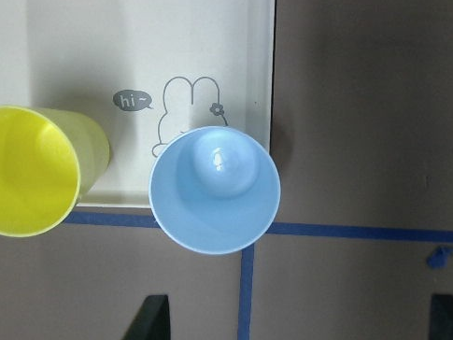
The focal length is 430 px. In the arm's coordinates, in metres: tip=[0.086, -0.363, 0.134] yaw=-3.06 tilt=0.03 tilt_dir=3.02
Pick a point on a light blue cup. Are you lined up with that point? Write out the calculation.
Light blue cup: pixel (213, 188)
Spot straight below the gripper: (281, 196)
Error right in the picture ~ -0.051 m
Error up in the picture ~ 0.009 m
Picture right, in the arm's axes = (cos(yaw), sin(yaw)) = (cos(-3.06), sin(-3.06)) = (-0.997, -0.082)
Picture up, in the arm's axes = (-sin(yaw), cos(yaw)) = (0.082, -0.997)
Move = error right * picture right + error up * picture up = -0.051 * (-0.997, -0.082) + 0.009 * (0.082, -0.997) = (0.052, -0.005) m
Target = tip + move = (0.086, -0.363) + (0.052, -0.005) = (0.138, -0.368) m
Length of the move = sqrt(0.052**2 + (-0.005)**2) = 0.052 m
Lined up (within 0.02 m)? 0.052 >= 0.02, so no
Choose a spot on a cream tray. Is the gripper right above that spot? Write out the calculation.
Cream tray: pixel (203, 26)
Spot straight below the gripper: (281, 196)
Error right in the picture ~ -0.056 m
Error up in the picture ~ 0.128 m
Picture right, in the arm's axes = (cos(yaw), sin(yaw)) = (cos(-3.06), sin(-3.06)) = (-0.997, -0.082)
Picture up, in the arm's axes = (-sin(yaw), cos(yaw)) = (0.082, -0.997)
Move = error right * picture right + error up * picture up = -0.056 * (-0.997, -0.082) + 0.128 * (0.082, -0.997) = (0.066, -0.123) m
Target = tip + move = (0.086, -0.363) + (0.066, -0.123) = (0.152, -0.486) m
Length of the move = sqrt(0.066**2 + (-0.123)**2) = 0.140 m
Lined up (within 0.02 m)? 0.140 >= 0.02, so no
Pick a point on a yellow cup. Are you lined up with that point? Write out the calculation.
Yellow cup: pixel (25, 170)
Spot straight below the gripper: (281, 196)
Error right in the picture ~ -0.176 m
Error up in the picture ~ 0.029 m
Picture right, in the arm's axes = (cos(yaw), sin(yaw)) = (cos(-3.06), sin(-3.06)) = (-0.997, -0.082)
Picture up, in the arm's axes = (-sin(yaw), cos(yaw)) = (0.082, -0.997)
Move = error right * picture right + error up * picture up = -0.176 * (-0.997, -0.082) + 0.029 * (0.082, -0.997) = (0.178, -0.014) m
Target = tip + move = (0.086, -0.363) + (0.178, -0.014) = (0.264, -0.377) m
Length of the move = sqrt(0.178**2 + (-0.014)**2) = 0.179 m
Lined up (within 0.02 m)? 0.179 >= 0.02, so no
